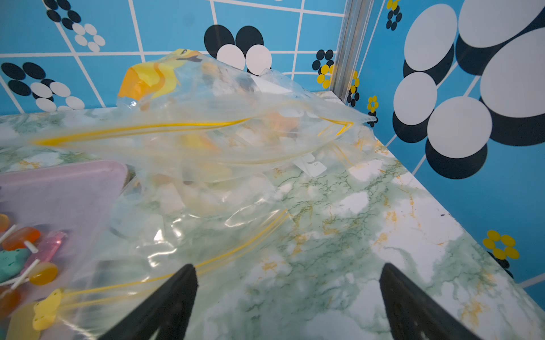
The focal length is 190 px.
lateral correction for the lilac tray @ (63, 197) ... left by 9 in
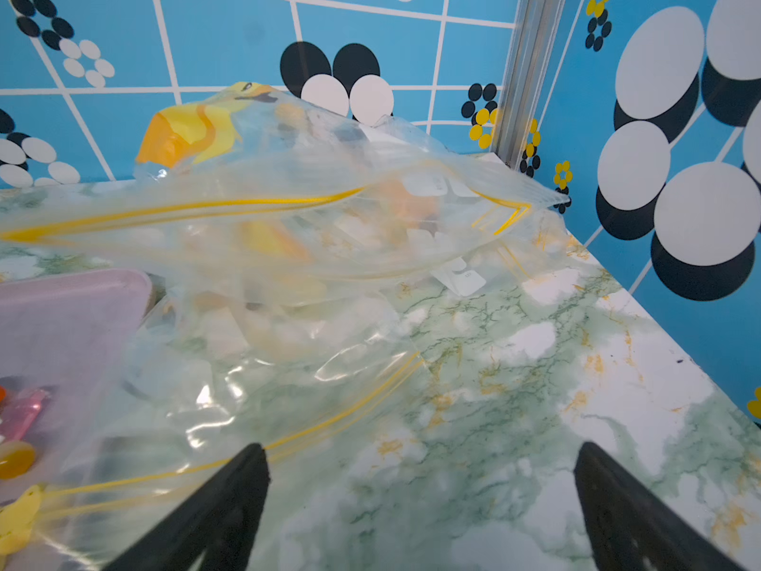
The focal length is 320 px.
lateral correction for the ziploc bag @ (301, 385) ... left by 3 in
